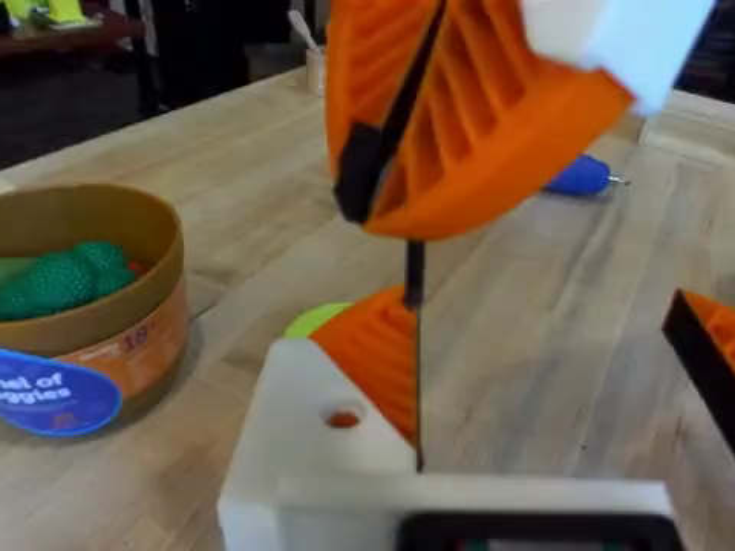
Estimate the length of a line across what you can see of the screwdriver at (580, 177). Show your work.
Actual span: about 7.3 cm
Opposite edges: (545, 189), (609, 168)
Apparent span = sqrt((609 - 545)^2 + (189 - 168)^2) = 67 px
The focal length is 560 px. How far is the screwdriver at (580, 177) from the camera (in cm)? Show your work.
Depth = focal length * actual span / apparent span = 560 * 7.3 / 67 = 61.0 cm
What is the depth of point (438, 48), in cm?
11.6
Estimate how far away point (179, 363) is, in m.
0.369
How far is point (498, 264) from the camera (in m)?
0.516
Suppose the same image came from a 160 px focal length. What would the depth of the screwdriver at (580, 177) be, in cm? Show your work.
Depth = focal length * actual span / apparent span = 160 * 7.3 / 67 = 17.4 cm
